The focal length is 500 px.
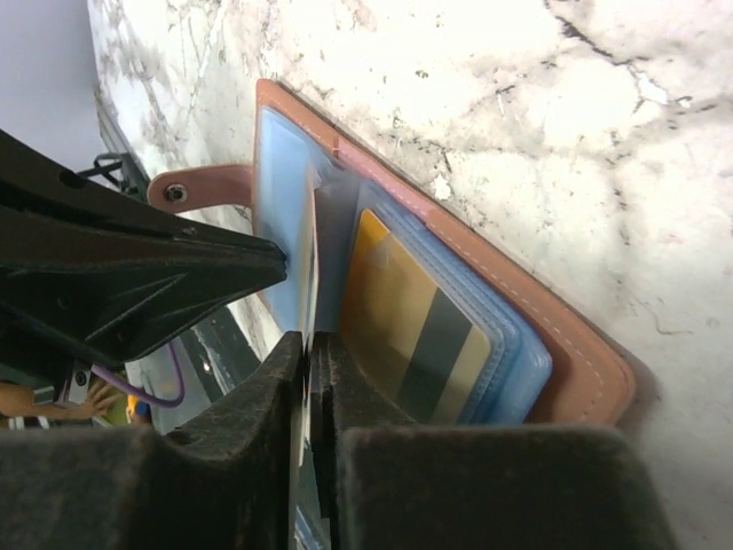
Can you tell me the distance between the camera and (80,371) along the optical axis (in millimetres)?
189

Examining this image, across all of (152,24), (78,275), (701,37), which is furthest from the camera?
(152,24)

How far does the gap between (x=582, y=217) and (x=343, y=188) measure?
72 millimetres

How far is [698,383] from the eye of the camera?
0.266 feet

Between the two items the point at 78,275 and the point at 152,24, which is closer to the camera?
the point at 78,275

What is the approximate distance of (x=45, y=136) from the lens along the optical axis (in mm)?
629

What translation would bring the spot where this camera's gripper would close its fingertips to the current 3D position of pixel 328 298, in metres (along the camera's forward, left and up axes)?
(0.009, -0.005, 0.012)

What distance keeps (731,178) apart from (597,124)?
2.2cm

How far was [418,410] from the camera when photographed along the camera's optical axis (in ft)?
0.428

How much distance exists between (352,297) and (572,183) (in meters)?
0.076

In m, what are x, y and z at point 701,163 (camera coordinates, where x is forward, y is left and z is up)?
(0.074, -0.048, 0.016)

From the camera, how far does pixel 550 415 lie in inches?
3.96

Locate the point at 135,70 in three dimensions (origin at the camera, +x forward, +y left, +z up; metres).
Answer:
(0.392, 0.188, 0.167)

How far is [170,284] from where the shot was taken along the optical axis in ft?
0.589

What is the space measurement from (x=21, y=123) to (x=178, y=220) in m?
0.594

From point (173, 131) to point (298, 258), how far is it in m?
0.201

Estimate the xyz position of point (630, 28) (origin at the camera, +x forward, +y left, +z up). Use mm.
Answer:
(78, -40, 38)

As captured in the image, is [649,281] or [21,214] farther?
[21,214]

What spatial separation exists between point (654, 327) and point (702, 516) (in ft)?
0.105

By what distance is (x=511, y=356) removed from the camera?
0.331 ft

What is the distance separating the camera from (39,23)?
56.1 centimetres

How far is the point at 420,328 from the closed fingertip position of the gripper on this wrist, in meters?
0.039

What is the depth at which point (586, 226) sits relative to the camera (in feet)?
0.299

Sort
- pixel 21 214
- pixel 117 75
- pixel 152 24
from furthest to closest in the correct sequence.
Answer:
pixel 117 75, pixel 152 24, pixel 21 214

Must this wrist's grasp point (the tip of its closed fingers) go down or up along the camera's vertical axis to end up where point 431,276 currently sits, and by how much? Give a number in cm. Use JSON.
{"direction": "up", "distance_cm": 1.9}

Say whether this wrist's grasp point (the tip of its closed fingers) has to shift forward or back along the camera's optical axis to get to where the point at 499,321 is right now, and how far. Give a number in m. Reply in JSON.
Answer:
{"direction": "back", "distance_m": 0.046}

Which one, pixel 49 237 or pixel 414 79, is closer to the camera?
pixel 414 79
